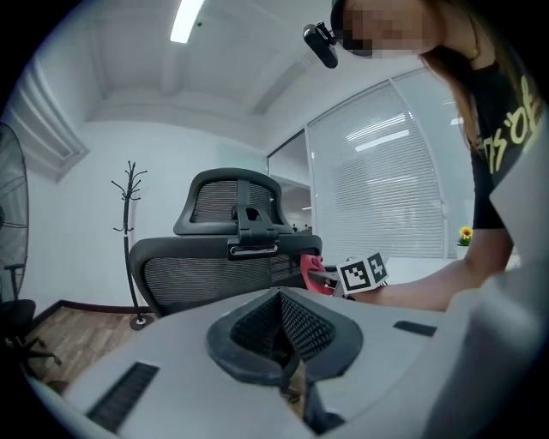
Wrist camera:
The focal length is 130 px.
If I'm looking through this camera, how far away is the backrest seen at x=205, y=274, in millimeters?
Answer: I'd estimate 244 mm.
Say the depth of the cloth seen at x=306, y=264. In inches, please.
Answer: Roughly 14.6 in.
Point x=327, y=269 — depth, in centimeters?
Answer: That's 36.0 cm.
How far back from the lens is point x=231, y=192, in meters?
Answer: It's 0.331 m away.
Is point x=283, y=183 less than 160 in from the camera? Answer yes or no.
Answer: Yes.
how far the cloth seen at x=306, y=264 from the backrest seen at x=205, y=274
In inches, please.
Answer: That's roughly 10.8 in.
